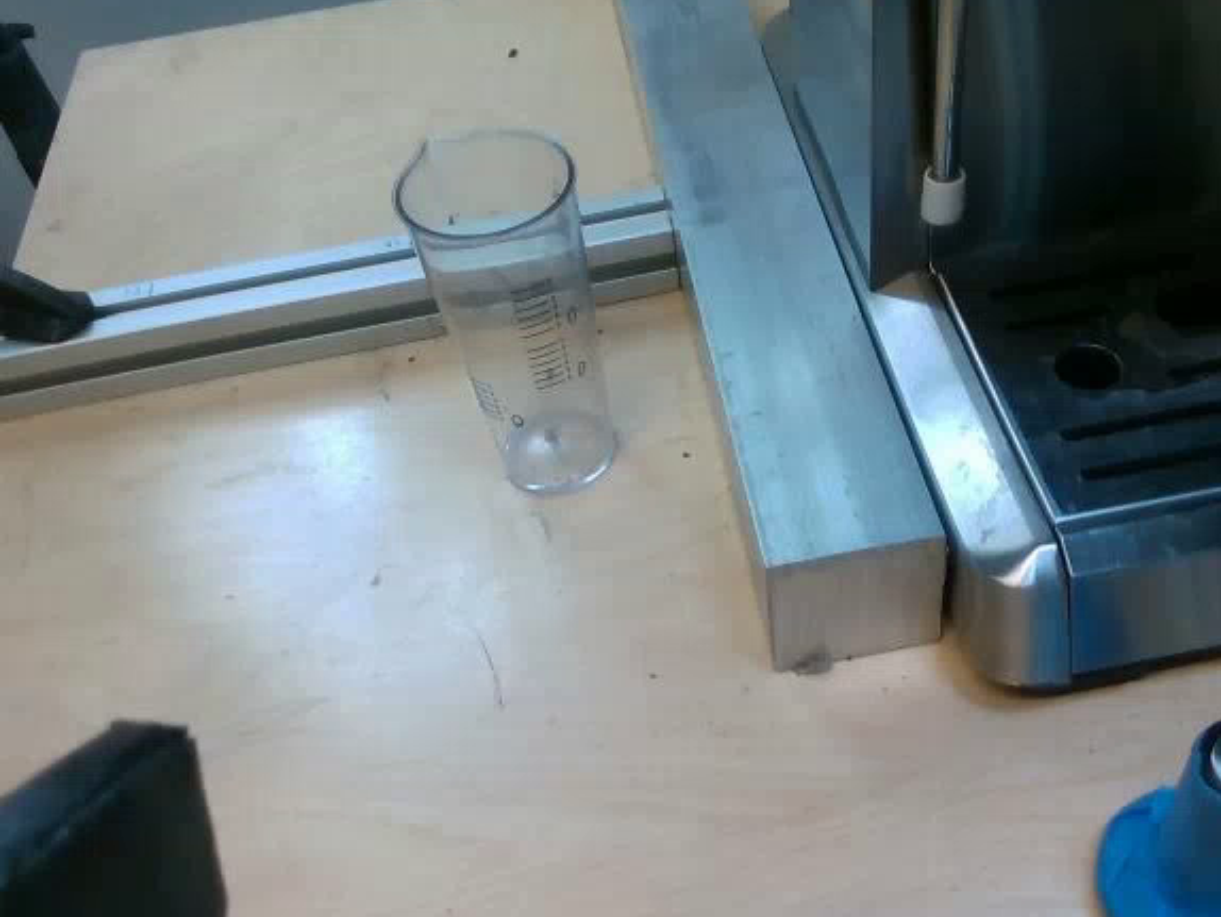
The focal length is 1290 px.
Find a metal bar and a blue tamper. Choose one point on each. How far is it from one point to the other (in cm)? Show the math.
Metal bar: at (809, 398), depth ≈ 39.2 cm
Blue tamper: at (1171, 892), depth ≈ 31.6 cm
Offset in the image plane ≈ 15.1 cm
Depth offset = 39.2 - 31.6 = 7.6 cm
Distance = √(offset in the image plane² + depth offset²) = √(15.1² + 7.6²) = 16.9 cm
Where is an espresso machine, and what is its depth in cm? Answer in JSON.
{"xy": [1192, 441], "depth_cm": 35.7}
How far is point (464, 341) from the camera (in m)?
0.395
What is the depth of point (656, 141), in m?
0.496
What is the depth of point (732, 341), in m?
0.412
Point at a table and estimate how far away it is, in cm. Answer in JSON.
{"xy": [426, 718], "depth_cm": 39.3}
